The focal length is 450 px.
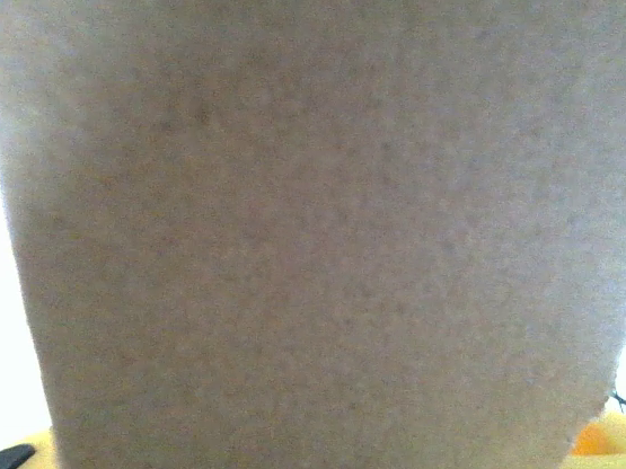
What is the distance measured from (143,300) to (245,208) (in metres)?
0.015

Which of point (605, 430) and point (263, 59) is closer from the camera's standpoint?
point (263, 59)

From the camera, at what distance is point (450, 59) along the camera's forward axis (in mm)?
44

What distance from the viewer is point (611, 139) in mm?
48

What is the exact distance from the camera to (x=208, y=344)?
2.05 inches

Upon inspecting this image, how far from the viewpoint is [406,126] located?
46 millimetres

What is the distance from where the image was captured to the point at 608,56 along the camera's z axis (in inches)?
1.78

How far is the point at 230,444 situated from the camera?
0.056 metres

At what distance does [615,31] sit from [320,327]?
0.147 feet

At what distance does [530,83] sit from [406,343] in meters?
0.033

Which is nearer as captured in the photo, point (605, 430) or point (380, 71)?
point (380, 71)

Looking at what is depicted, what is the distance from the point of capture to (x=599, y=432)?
2.47 inches

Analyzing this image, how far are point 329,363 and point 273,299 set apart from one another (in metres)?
0.011

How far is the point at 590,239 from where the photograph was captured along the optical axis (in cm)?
5.2

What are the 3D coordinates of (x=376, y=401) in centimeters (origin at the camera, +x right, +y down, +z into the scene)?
(0.8, 2.1, 5.7)

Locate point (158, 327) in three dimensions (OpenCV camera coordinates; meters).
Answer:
(-0.017, 0.010, 0.051)

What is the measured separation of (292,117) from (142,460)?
45 millimetres

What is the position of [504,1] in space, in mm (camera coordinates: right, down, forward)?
(19, -23, 43)

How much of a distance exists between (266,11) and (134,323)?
36 mm

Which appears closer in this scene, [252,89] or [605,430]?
[252,89]

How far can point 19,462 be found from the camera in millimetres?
64
